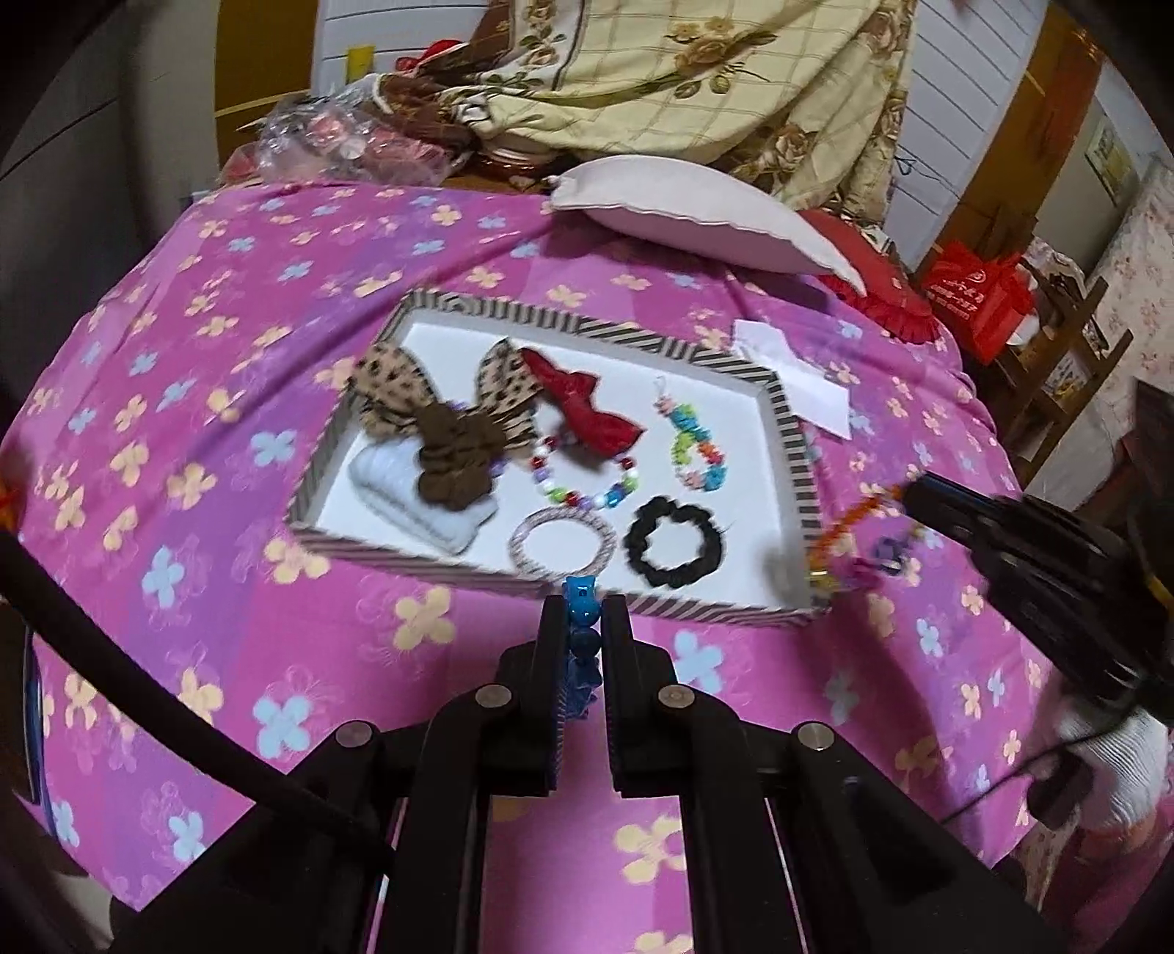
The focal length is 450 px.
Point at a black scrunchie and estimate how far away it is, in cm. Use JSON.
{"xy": [658, 508], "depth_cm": 29.5}
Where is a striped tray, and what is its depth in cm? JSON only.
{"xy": [650, 349], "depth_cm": 37.0}
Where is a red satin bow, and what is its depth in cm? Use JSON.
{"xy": [609, 435], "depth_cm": 28.9}
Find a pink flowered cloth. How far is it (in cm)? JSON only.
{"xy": [271, 621], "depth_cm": 20.6}
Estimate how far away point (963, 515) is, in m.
0.145
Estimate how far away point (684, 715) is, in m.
0.071
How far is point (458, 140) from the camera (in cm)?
60.0
